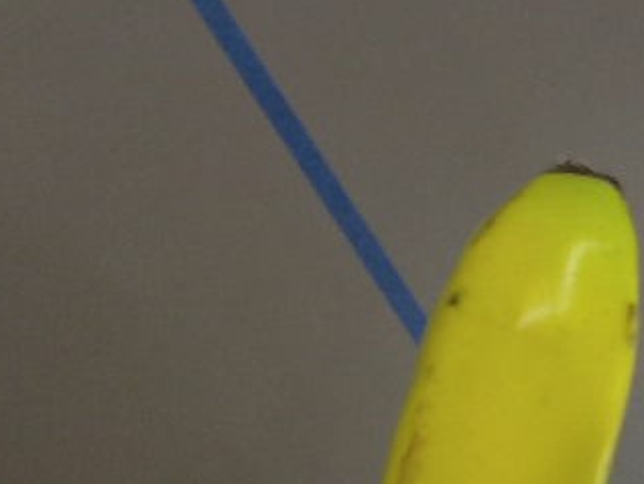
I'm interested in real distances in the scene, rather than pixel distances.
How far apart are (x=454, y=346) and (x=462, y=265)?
0.016 metres

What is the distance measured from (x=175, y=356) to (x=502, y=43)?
186 mm

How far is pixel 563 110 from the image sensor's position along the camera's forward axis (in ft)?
1.307

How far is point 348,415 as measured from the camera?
1.123ft

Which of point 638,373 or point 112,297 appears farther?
point 638,373

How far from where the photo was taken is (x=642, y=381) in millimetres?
398

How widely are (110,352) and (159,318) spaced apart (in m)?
0.020

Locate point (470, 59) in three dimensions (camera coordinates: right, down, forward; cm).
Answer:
(6.0, -7.3, 38.2)

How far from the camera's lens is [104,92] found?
32.3cm

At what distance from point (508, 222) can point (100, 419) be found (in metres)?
0.191

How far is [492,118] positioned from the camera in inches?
15.09

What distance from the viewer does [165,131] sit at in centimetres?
32.9

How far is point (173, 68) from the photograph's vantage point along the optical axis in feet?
1.093

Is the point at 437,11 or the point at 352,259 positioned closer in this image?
the point at 352,259

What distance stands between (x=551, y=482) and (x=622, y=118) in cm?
30.1

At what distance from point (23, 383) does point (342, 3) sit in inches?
7.11

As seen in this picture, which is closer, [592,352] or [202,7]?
[592,352]

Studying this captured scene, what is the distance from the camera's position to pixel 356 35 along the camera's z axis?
14.31 inches

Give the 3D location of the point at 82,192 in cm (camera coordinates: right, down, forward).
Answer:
(-7.9, -1.6, 31.6)

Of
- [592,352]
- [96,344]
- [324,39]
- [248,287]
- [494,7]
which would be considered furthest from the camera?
[494,7]

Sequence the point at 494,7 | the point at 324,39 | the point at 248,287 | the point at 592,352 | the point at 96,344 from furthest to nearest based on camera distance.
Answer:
the point at 494,7
the point at 324,39
the point at 248,287
the point at 96,344
the point at 592,352

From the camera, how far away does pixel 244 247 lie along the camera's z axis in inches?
13.20

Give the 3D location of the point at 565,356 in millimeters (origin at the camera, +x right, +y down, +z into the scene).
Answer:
(38, 18, 145)
